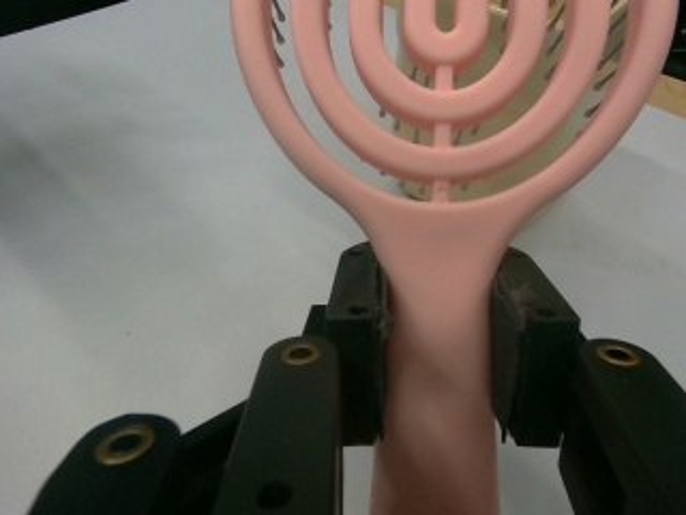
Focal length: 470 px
<question>When you look at this photo, can you tell me which of the two, pixel (110, 86) or pixel (110, 398), is positioned farther away from the camera that took it?</question>
<answer>pixel (110, 86)</answer>
<question>Pixel (386, 207) is how far from the camera?</question>
<answer>72 mm</answer>
<question>Pixel (487, 438) is how far from pixel (110, 398)?</question>
<answer>166 mm</answer>
<question>Camera distance of pixel (446, 104)?</question>
<answer>68 mm</answer>
